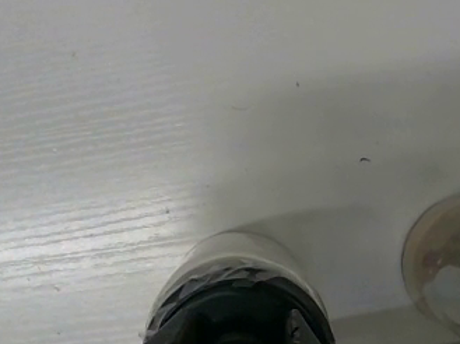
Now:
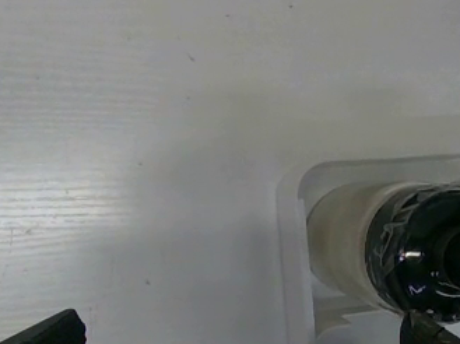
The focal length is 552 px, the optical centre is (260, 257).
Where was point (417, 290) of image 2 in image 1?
moved
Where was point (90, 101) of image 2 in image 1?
out of view
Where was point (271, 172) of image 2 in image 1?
out of view
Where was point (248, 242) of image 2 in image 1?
out of view
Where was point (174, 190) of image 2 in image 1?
out of view
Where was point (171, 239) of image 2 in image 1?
out of view
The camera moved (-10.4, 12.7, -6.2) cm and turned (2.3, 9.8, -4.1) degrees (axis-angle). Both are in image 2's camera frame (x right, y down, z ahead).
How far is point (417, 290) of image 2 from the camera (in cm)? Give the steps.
Match in image 1: it moved, so can't triangulate
Estimated depth ~ 21.6 cm
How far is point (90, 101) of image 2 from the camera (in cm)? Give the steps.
Match in image 1: out of view, so can't triangulate
Estimated depth ~ 29.3 cm
